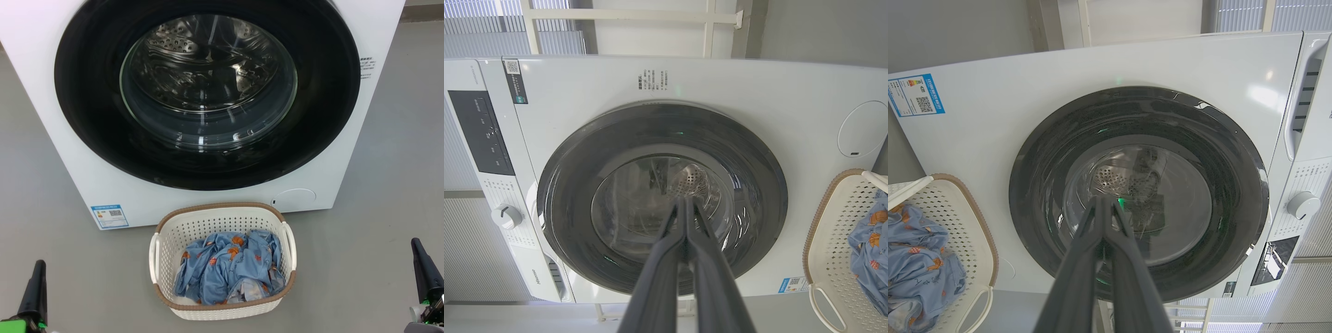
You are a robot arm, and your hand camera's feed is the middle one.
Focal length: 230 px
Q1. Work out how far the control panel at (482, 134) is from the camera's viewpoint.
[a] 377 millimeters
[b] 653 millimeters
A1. [a] 377 millimeters

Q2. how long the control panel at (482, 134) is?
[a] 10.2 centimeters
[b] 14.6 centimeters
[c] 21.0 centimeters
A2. [b] 14.6 centimeters

